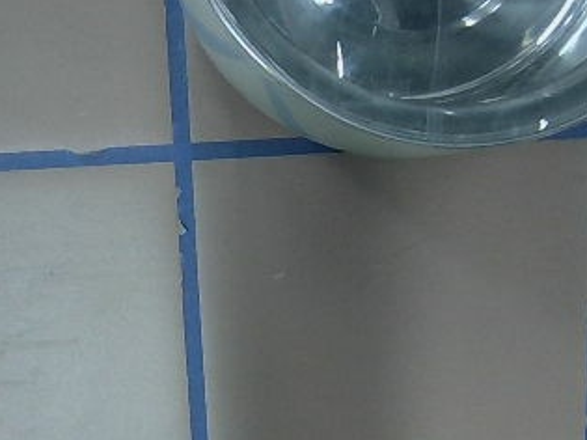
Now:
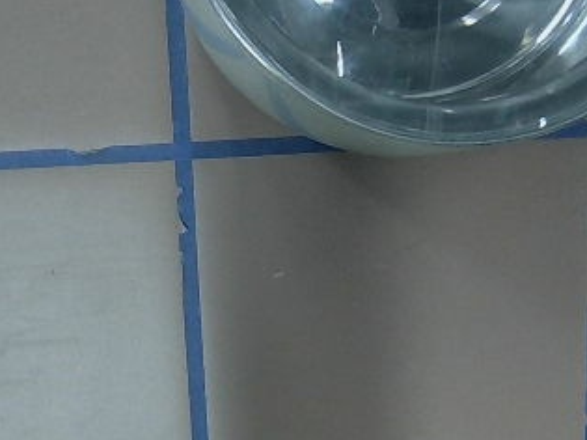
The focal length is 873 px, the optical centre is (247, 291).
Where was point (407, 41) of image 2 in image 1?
[407, 43]
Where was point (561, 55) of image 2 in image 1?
[562, 56]
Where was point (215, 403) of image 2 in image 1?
[214, 405]
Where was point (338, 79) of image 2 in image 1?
[337, 80]
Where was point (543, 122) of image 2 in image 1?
[543, 123]
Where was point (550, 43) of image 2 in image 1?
[550, 45]
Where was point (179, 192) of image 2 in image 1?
[179, 194]
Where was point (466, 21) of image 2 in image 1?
[467, 22]
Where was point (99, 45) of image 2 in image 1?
[99, 46]
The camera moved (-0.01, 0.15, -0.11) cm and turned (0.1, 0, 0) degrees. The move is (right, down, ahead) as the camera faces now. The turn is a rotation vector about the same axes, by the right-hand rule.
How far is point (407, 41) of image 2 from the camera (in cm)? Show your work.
Match in image 1: (407, 43)
Lens distortion: small
Corrected for the turn = (407, 43) rotated by (-0.1, 0, 0) degrees = (407, 45)
Disparity in y = 45 - 41 = 4 px, too small to triangulate
Estimated depth ~ 44.4 cm
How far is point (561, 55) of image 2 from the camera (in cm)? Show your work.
Match in image 1: (562, 56)
Lens distortion: small
Corrected for the turn = (562, 56) rotated by (-0.1, 0, 0) degrees = (562, 58)
Disparity in y = 58 - 55 = 3 px, too small to triangulate
Estimated depth ~ 40.6 cm
